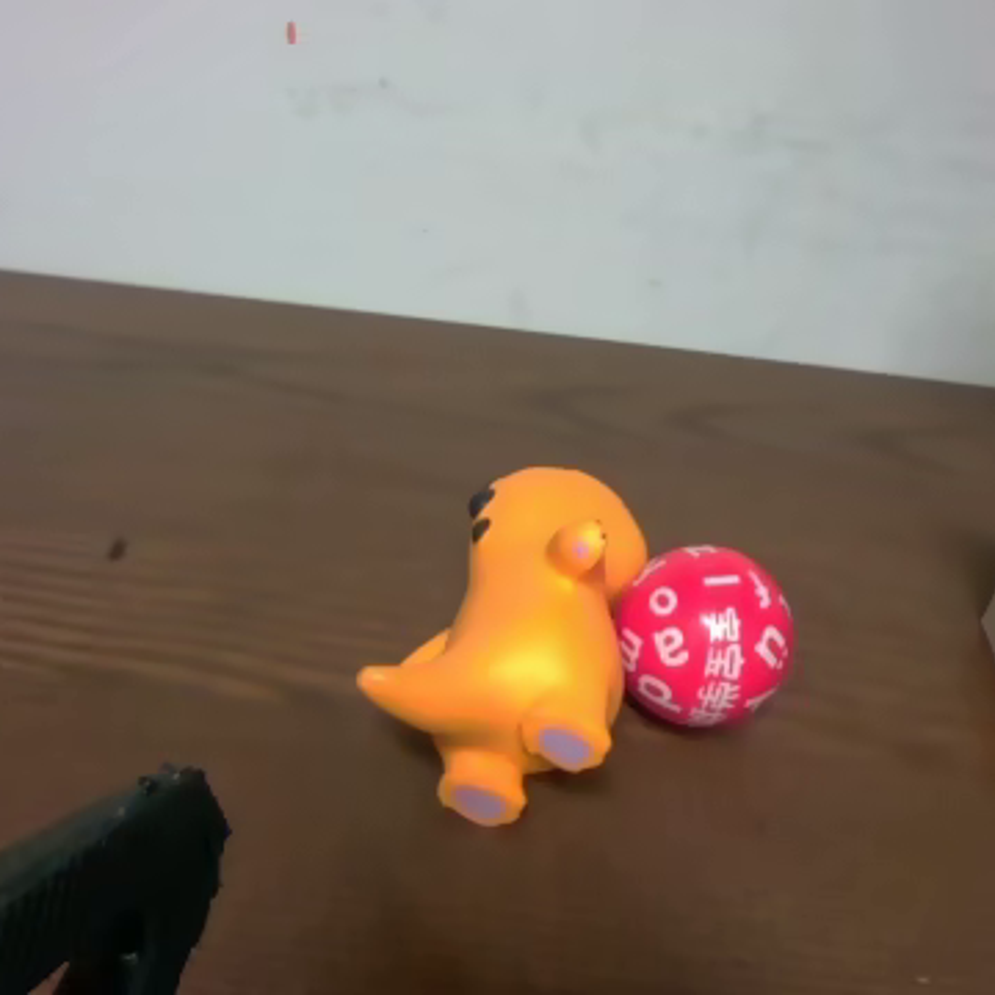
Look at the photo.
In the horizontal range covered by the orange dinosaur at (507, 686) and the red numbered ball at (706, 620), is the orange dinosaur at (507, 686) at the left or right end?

left

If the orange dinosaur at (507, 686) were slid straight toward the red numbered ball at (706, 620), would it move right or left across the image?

right

